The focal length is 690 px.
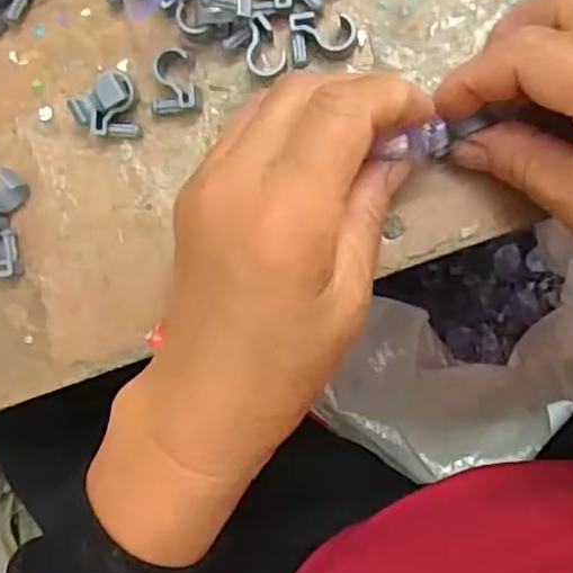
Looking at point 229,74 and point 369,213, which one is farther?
point 229,74

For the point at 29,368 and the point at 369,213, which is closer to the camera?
the point at 369,213

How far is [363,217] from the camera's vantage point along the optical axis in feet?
0.723

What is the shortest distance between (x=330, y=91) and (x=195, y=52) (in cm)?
9.8

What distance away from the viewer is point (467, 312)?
0.800m

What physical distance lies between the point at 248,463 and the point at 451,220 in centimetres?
11.7

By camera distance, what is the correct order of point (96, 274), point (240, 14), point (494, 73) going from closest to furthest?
1. point (494, 73)
2. point (240, 14)
3. point (96, 274)

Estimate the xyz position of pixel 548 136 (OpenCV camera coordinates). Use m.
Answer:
(0.085, -0.048, 0.220)

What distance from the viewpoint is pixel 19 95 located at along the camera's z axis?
0.280m

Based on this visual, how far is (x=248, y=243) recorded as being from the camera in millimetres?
191

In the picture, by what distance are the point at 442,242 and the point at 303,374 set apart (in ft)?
0.282

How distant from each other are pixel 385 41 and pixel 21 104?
0.150 meters

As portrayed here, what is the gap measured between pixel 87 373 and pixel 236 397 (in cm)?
9.9

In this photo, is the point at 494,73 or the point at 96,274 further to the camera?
the point at 96,274

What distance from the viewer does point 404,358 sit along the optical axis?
20.48 inches

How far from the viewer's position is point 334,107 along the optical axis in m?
0.192

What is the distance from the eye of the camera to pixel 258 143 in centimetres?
19.6

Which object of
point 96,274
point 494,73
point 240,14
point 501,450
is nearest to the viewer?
point 494,73

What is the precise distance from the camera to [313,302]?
0.202m

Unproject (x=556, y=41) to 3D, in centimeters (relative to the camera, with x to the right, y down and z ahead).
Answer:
(7.9, -7.1, 19.7)

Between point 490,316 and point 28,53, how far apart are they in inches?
24.89

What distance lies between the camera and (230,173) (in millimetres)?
196

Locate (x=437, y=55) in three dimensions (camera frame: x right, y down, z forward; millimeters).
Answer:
(57, -87, 257)
